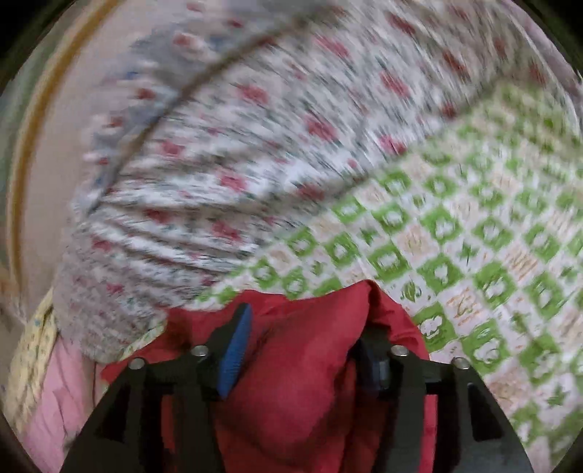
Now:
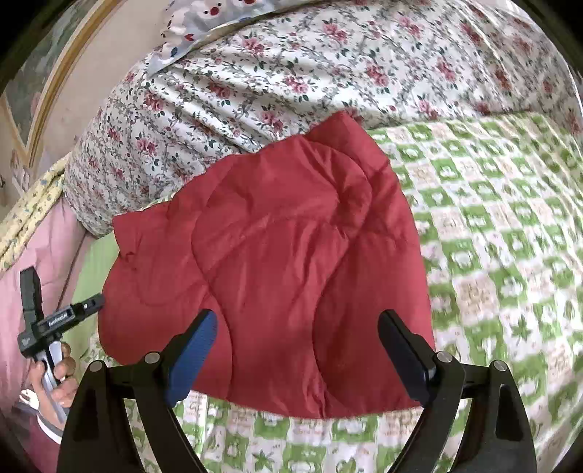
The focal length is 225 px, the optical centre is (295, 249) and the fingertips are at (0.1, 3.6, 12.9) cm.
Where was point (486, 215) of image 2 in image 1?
[503, 273]
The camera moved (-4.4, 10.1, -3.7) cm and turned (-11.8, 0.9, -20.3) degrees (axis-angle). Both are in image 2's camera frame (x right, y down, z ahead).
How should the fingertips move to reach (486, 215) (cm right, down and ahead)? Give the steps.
Same point in image 1: (503, 273)
Lens distortion: too large to triangulate
Estimated depth ≈ 19.5 cm
Right of the camera ≈ 22.9 cm
Down from the camera ≈ -4.0 cm
Offset = (right, down, depth) − fingertips = (22.9, -4.0, 19.5) − (0.1, 3.6, 12.9) = (22.8, -7.6, 6.6) cm
Between the fingers? no
